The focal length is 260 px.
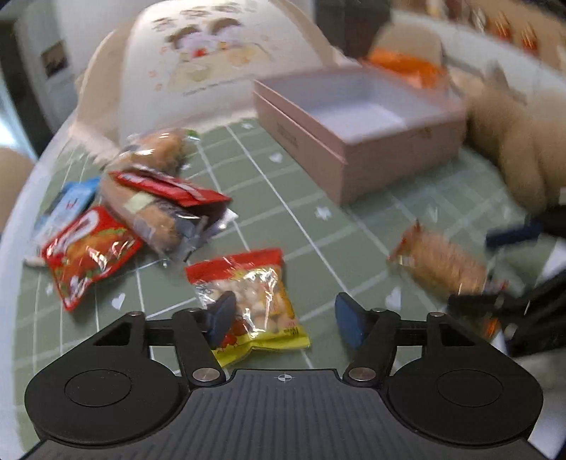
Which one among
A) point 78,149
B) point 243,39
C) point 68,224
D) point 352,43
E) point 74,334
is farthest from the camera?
point 352,43

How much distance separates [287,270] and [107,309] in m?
0.162

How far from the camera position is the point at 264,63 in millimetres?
366

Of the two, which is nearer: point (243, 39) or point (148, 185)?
point (148, 185)

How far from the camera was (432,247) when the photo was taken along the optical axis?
6.98 inches

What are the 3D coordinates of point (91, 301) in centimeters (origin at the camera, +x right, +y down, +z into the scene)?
(-17.7, 6.2, 19.1)

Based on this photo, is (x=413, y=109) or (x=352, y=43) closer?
(x=413, y=109)

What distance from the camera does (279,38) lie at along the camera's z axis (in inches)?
14.15

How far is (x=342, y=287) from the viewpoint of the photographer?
0.628 feet

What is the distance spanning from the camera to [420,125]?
0.707 ft

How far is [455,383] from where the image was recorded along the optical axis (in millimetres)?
49

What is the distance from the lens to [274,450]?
3.8cm

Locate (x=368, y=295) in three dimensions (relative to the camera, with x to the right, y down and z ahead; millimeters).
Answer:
(63, 45, 185)

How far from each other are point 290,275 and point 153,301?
0.113 m

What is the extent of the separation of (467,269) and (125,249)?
0.285 meters

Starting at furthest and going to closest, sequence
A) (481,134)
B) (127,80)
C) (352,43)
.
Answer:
(352,43) → (127,80) → (481,134)

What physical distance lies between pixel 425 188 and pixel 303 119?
0.487 feet

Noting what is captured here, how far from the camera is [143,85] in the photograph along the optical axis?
32.1 centimetres

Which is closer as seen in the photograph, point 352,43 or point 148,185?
point 148,185

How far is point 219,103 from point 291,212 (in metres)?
0.241

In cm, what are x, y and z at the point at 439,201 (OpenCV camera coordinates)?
(16.4, -3.4, 24.2)

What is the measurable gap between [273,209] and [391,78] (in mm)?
282

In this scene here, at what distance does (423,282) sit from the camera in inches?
7.15
